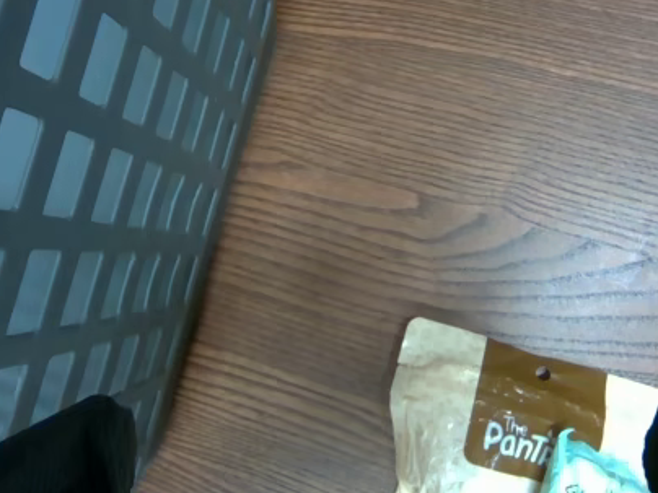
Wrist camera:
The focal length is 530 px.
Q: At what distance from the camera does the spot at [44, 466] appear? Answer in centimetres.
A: It's 8.0 cm away.
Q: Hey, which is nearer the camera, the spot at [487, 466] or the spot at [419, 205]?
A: The spot at [487, 466] sits closer.
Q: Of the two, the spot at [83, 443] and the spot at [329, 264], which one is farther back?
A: The spot at [329, 264] is further.
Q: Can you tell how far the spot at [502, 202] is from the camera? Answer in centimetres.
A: About 29.3 cm from the camera.
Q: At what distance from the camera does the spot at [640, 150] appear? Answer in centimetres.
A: Looks like 27.7 cm.
